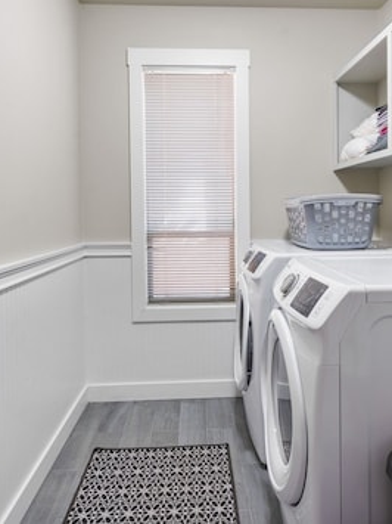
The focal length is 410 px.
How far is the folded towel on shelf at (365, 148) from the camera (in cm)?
213.9
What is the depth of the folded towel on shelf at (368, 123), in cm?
206.1
